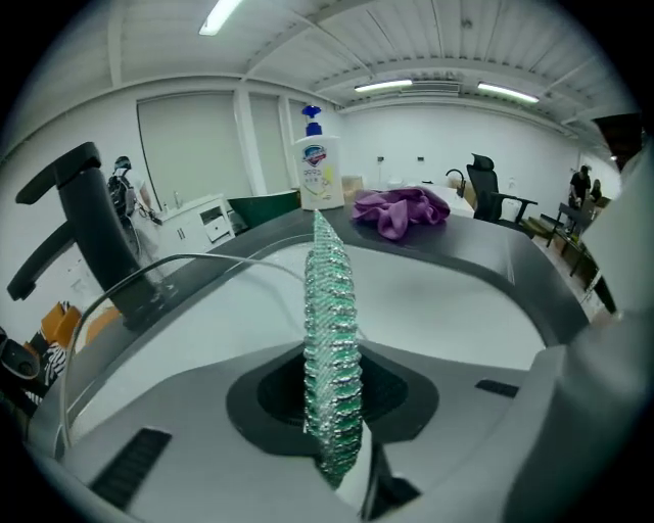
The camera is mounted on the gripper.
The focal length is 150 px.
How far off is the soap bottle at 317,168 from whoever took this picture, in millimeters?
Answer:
257 millimeters
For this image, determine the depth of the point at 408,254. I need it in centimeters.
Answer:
15.3 centimeters
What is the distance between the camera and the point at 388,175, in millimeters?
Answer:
3884 millimeters
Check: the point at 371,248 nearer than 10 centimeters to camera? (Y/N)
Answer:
N
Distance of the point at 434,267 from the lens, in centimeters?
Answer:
13.8 centimeters
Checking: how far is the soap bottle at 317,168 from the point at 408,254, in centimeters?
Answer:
22.3 centimeters
